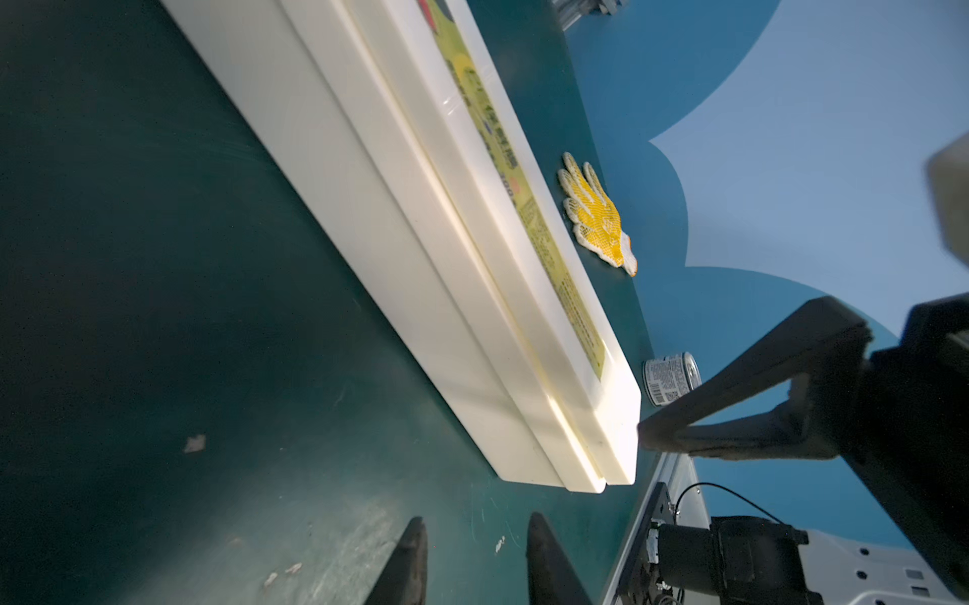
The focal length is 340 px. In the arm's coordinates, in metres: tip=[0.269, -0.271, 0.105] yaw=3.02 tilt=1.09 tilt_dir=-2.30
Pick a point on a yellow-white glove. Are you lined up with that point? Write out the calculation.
Yellow-white glove: at (590, 208)
Going straight down, the gripper lands at: (326, 488)
Gap right in the image ≈ 0.312 m
Gap up in the image ≈ 0.305 m
Image right, in the arm's axes = (cos(yaw), sin(yaw)) = (cos(3.02), sin(3.02)) = (-0.993, 0.121)
Image up, in the arm's axes = (-sin(yaw), cos(yaw)) = (-0.121, -0.993)
Move = gap right · image right + gap up · image up = 0.312 · (-0.993, 0.121) + 0.305 · (-0.121, -0.993) = (-0.347, -0.265) m
Goal = tip + move = (0.269, -0.271) + (-0.347, -0.265) = (-0.078, -0.536) m
Length of the move = √((-0.347)² + (-0.265)²) = 0.437 m
Lined up (within 0.02 m)? 0.437 ≥ 0.02, so no
